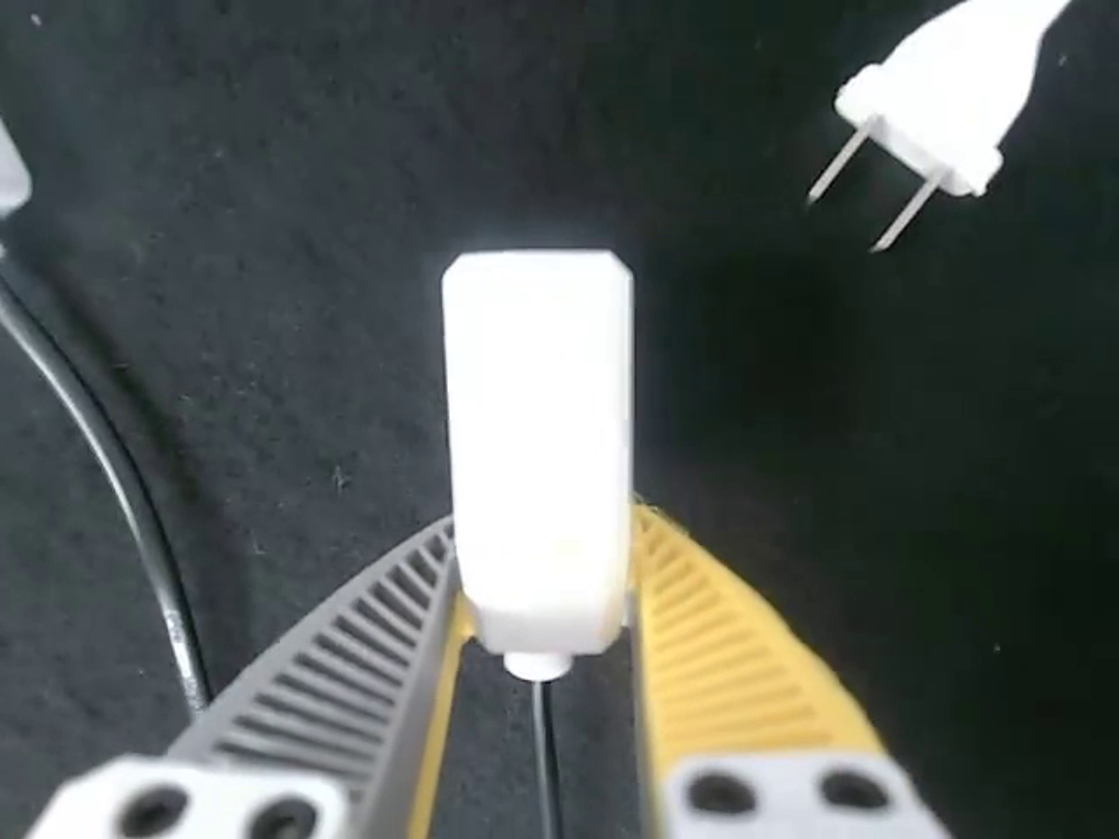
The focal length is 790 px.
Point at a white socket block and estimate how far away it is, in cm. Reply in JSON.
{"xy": [537, 322], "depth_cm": 10.3}
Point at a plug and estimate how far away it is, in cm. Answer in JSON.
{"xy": [946, 97], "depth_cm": 11.6}
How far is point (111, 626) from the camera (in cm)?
16.7
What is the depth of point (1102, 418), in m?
0.134
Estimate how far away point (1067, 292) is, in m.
0.131
